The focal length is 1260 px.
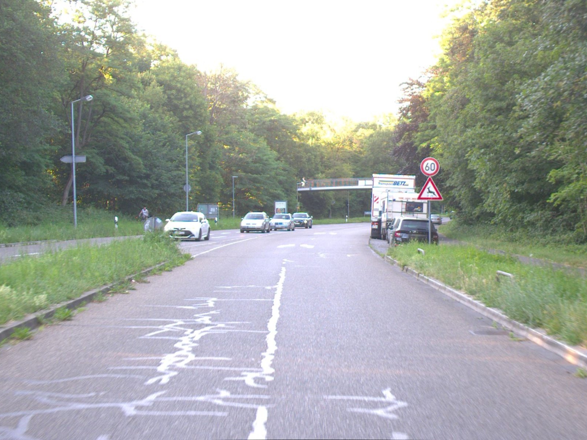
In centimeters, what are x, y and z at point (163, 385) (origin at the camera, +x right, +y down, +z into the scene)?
(-116, 146, 1119)

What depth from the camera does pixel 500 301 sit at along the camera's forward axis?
18485 millimetres

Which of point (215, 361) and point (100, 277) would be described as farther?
point (100, 277)

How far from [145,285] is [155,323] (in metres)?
7.90

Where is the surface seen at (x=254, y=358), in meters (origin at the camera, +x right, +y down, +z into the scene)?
(-0.42, 1.46, 13.40)

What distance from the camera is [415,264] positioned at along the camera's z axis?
32.1 meters

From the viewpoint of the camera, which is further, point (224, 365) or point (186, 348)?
point (186, 348)

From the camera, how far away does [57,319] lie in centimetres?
1664

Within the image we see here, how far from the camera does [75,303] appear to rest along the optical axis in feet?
56.3

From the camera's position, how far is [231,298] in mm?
21943

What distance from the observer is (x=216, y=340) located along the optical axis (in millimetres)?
14950

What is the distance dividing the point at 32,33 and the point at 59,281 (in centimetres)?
4908

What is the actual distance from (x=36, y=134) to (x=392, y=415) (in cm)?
6297

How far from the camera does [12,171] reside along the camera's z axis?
74.6 metres

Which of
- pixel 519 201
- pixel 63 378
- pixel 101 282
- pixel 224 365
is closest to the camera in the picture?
pixel 63 378

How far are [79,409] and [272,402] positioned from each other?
1.54 m

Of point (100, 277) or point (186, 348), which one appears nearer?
point (186, 348)

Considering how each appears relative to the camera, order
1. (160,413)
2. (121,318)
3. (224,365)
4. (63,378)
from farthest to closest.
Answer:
(121,318)
(224,365)
(63,378)
(160,413)

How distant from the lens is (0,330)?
14.5m

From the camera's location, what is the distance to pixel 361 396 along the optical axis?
34.5ft

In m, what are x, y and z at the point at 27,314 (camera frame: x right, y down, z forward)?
(-3.36, 1.19, 15.94)

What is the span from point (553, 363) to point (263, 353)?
311 cm

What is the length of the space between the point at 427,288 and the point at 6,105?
151ft
